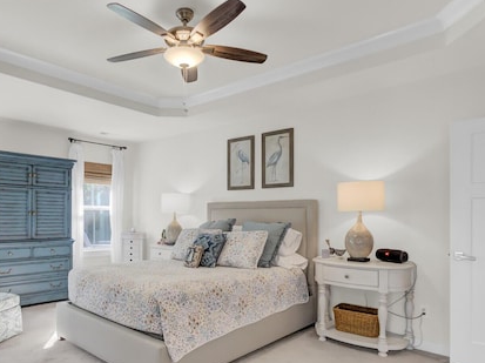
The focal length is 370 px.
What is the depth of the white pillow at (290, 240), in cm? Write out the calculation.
Edges: (296, 230), (284, 256)
Real size ~ 31.0 cm
Size in pixels = sqrt((296 - 284)**2 + (256 - 230)**2) = 29 px
Depth = focal length * real size / size in pixels = 370 * 31.0 / 29 = 395.5 cm
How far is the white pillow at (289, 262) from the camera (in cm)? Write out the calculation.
Edges: (274, 259), (308, 262)
Real size ~ 34.9 cm
Size in pixels = sqrt((308 - 274)**2 + (262 - 259)**2) = 34 px
Depth = focal length * real size / size in pixels = 370 * 34.9 / 34 = 379.8 cm
